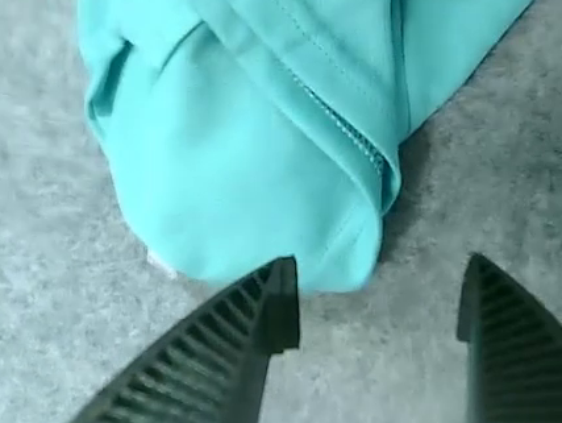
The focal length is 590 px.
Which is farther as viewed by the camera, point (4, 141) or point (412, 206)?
point (4, 141)

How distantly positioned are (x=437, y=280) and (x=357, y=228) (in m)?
0.039

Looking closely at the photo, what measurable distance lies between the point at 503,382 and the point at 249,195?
0.121 metres

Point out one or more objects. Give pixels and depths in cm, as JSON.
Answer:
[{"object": "bunched teal fabric shirt", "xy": [270, 79], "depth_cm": 19.0}]

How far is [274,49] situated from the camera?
0.614 feet

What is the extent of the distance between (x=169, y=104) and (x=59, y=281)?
104 millimetres

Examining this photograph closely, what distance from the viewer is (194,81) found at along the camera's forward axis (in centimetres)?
19.9

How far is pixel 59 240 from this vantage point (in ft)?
0.872

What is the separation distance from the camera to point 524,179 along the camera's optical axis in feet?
0.648

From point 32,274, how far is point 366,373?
0.497ft

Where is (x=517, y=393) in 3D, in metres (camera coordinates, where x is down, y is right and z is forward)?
(0.027, 0.035, 0.088)

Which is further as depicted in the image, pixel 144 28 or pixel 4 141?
pixel 4 141

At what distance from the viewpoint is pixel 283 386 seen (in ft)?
0.751

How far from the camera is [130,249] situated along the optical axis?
0.253m

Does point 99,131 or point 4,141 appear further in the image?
point 4,141

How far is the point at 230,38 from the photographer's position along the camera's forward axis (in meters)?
0.191

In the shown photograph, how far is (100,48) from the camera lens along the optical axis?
0.794ft

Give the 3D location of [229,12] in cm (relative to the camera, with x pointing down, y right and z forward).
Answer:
(-6.4, -1.6, 18.8)
